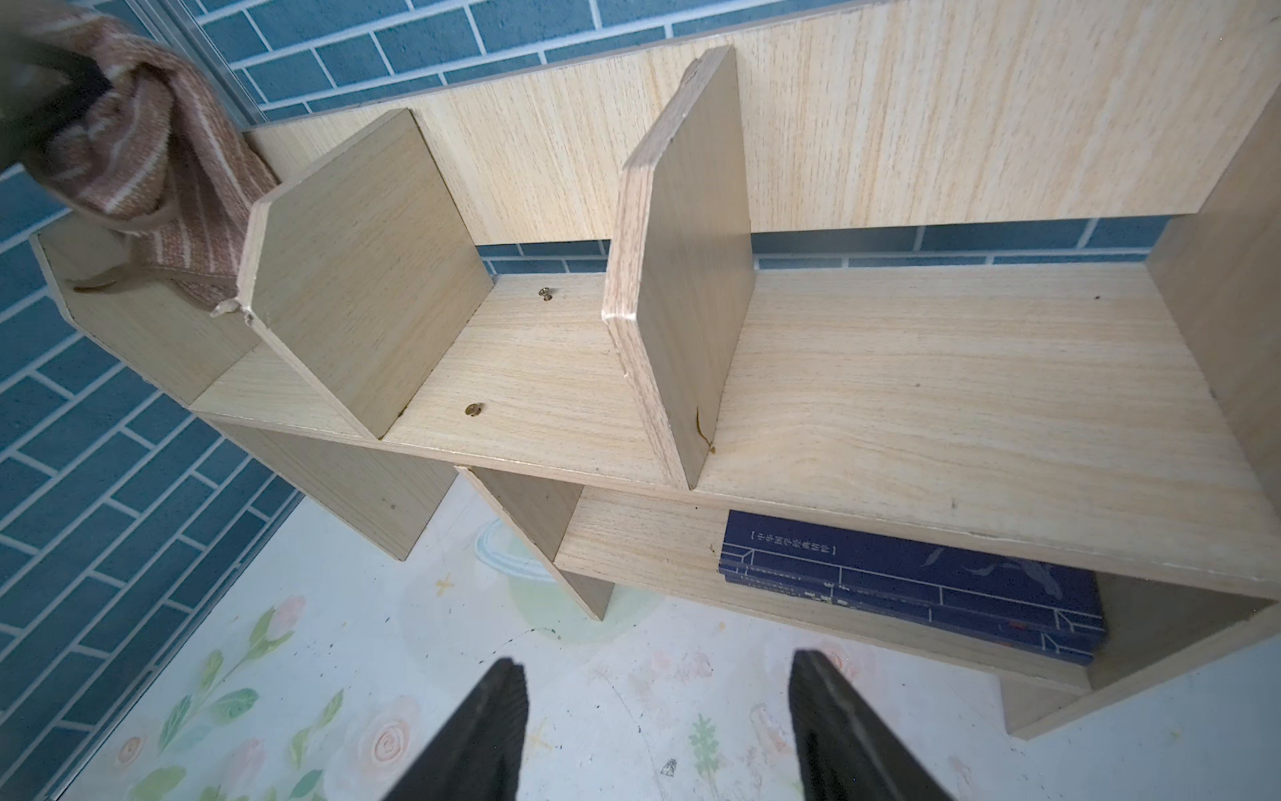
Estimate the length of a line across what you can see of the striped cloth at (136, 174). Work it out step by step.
Physical size ≈ 14.1 cm
Edge pixels: (120, 290), (155, 42)
Size in pixels = √((155 - 120)² + (290 - 42)²) = 250 px
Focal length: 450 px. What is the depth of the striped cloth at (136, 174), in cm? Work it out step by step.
Distance from the camera = focal length × physical size / size in pixels = 450 × 14.1 / 250 = 25.4 cm
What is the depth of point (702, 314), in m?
0.18
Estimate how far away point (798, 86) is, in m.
0.20
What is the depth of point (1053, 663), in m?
0.24
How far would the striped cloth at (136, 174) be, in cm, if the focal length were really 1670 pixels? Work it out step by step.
Distance from the camera = focal length × physical size / size in pixels = 1670 × 14.1 / 250 = 94.2 cm
